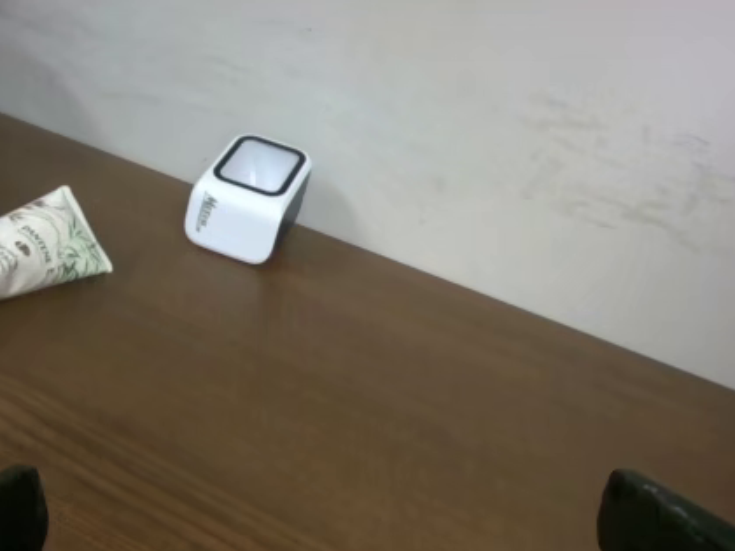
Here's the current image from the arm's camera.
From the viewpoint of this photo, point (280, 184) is 55cm away.
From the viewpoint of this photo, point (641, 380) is 57cm away.
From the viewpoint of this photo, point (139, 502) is 28cm away.
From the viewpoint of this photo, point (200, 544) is 27cm away.
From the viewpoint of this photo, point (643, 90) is 53cm away.
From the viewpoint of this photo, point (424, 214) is 62cm away.
